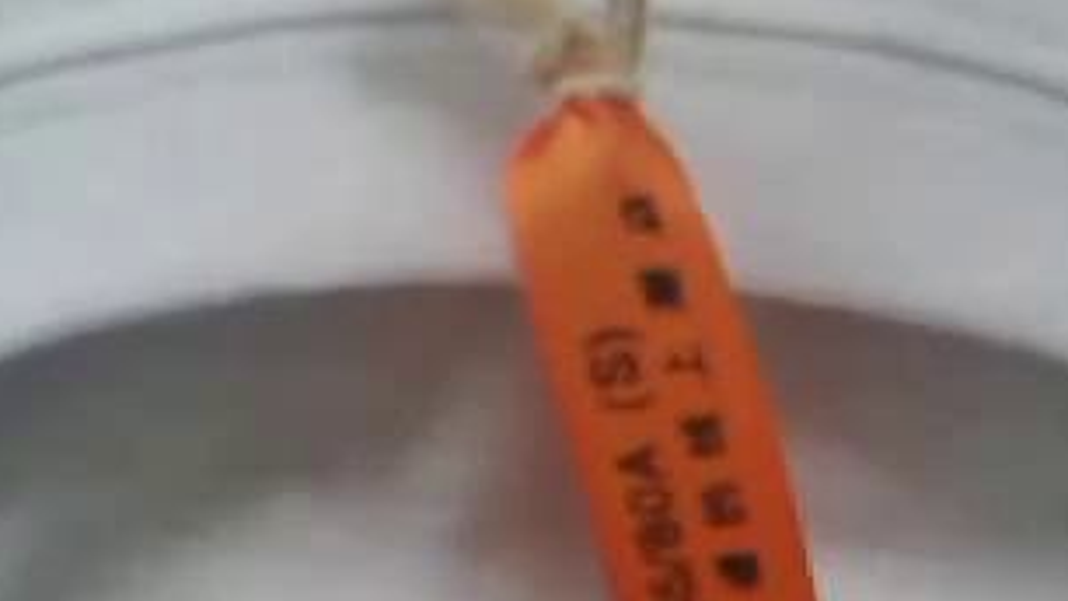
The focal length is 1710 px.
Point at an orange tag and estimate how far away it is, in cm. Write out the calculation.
Pixel: (640, 326)
Endpoints: (584, 482), (779, 429)
Span in pixels = √((779 − 584)² + (482 − 429)²) = 202 px
True span ≈ 1.3 cm
Distance from the camera = focal length × true span / span in pixels = 1710 × 1.3 / 202 = 11.0 cm
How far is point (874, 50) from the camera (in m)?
0.119
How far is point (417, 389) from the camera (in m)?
0.119
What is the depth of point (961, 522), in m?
0.127
